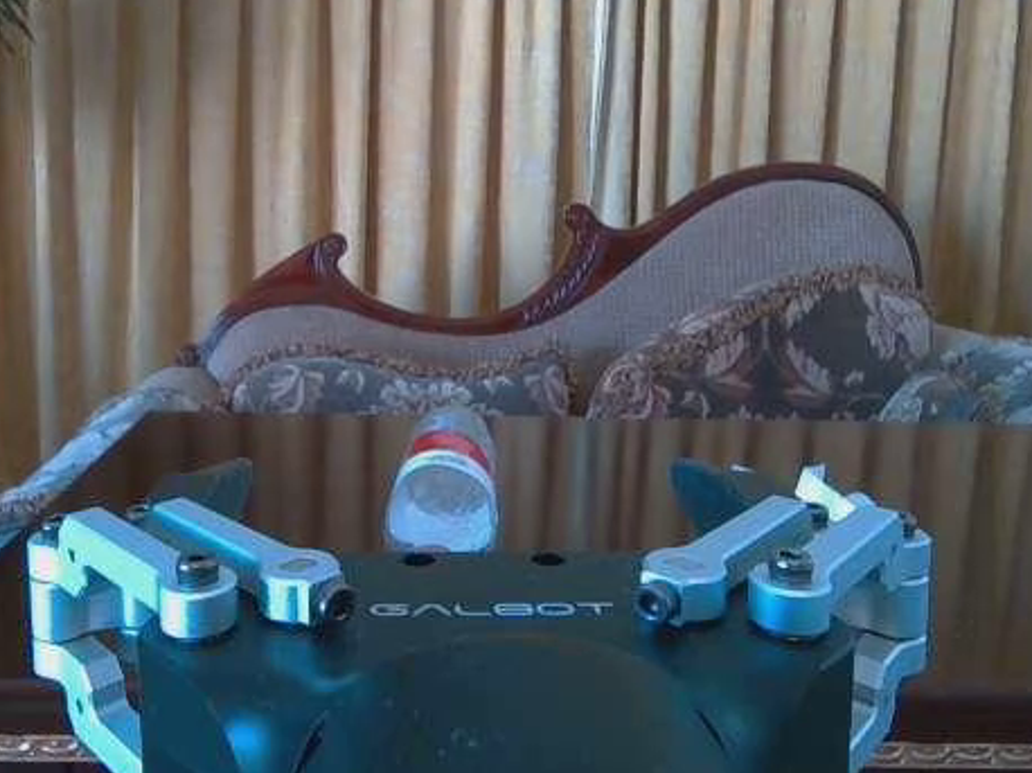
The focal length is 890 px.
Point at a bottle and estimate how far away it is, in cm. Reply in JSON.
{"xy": [442, 508], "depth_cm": 52.1}
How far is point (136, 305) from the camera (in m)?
2.558
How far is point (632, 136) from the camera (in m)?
2.533
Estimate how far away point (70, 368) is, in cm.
252.8
